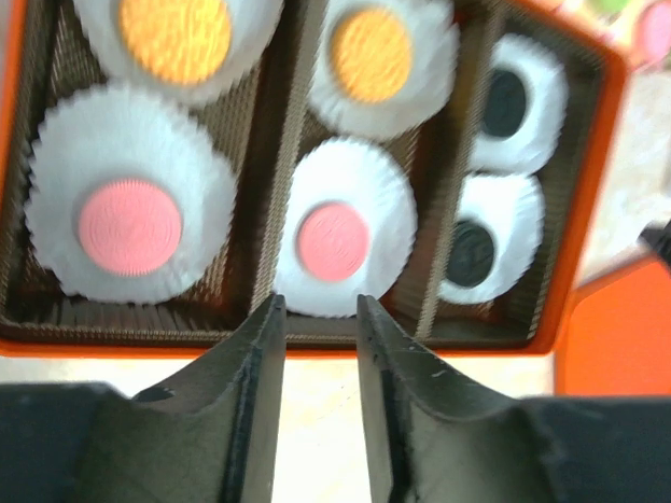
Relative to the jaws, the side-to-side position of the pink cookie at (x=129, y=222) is 87 mm to the left.
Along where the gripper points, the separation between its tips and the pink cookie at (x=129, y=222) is 63 mm.
